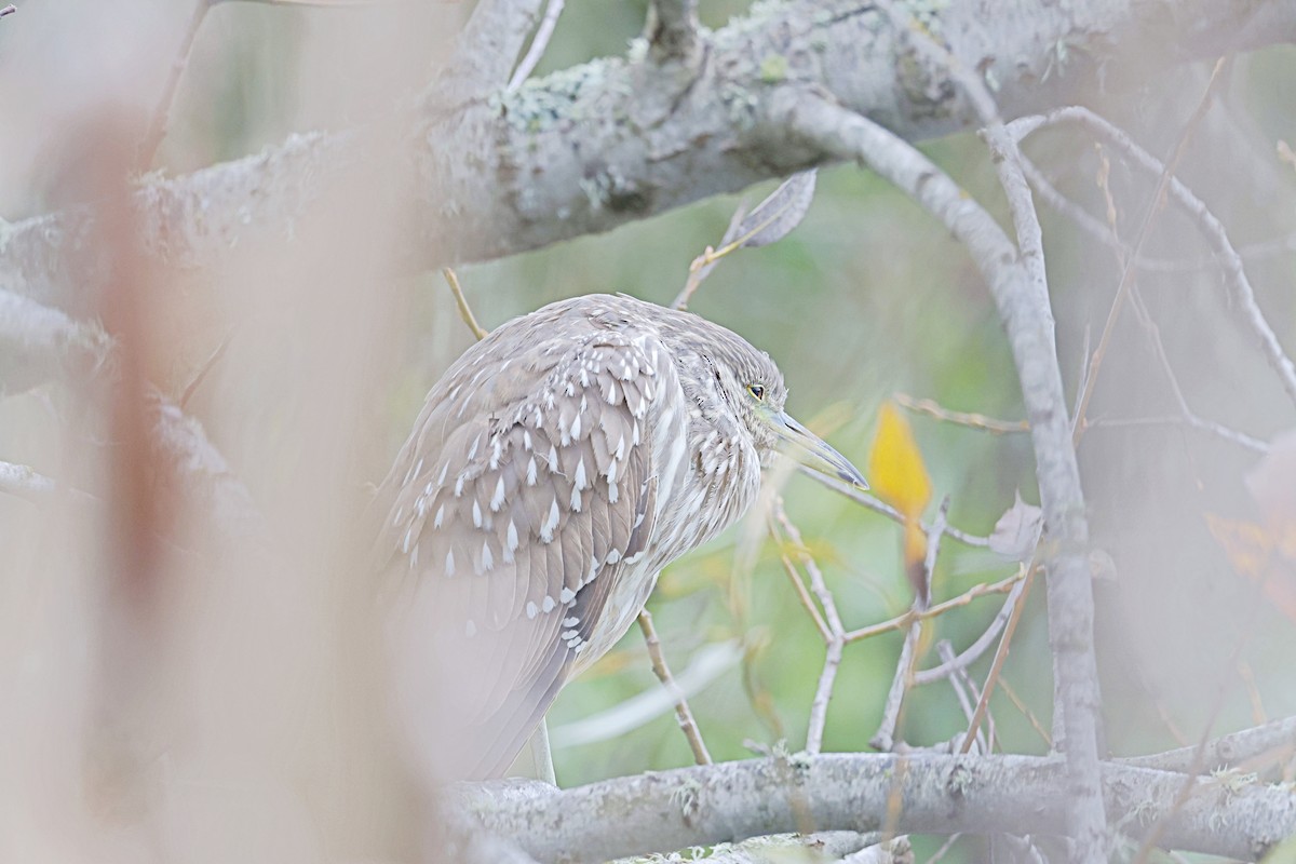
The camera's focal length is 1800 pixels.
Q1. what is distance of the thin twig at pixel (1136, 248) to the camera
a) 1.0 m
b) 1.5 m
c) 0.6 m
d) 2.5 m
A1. a

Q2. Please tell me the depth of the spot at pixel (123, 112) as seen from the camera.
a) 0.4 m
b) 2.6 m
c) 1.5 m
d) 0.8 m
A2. d

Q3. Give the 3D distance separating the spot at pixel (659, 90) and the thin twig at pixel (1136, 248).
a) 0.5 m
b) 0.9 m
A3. a

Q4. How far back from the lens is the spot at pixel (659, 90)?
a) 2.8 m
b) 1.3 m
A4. b

